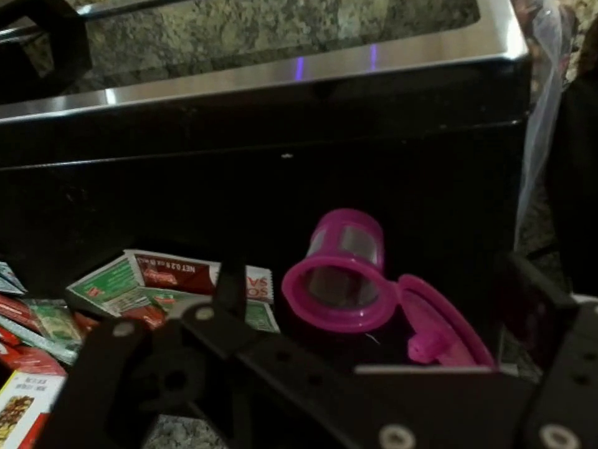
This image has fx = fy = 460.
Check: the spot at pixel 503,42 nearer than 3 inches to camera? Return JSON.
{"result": false}
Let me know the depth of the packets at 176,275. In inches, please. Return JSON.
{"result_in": 12.1}
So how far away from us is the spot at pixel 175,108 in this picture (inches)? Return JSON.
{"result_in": 8.6}
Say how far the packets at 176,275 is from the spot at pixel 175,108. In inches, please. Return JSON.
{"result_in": 5.0}
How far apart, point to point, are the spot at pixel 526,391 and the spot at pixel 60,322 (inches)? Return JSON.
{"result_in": 15.3}
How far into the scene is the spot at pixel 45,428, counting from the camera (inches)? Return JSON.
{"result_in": 3.1}
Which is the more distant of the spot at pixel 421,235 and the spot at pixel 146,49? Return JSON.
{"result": "spot at pixel 146,49"}
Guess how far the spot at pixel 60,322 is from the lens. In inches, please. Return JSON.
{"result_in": 15.2}
